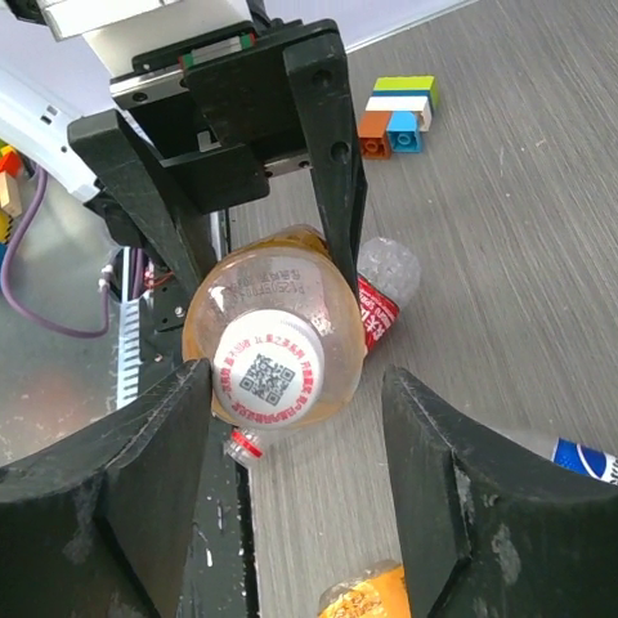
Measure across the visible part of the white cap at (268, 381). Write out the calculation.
True span ~ 3.1 cm
Endpoints: (268, 309), (268, 428)
Span in pixels = 428 - 309 = 119 px
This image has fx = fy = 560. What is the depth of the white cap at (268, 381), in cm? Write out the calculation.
Depth = focal length * true span / span in pixels = 560 * 3.1 / 119 = 14.6 cm
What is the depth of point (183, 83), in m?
0.219
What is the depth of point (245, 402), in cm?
14.6
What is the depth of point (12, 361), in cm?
65.2
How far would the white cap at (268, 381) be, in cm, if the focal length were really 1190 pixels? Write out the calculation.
Depth = focal length * true span / span in pixels = 1190 * 3.1 / 119 = 31.0 cm
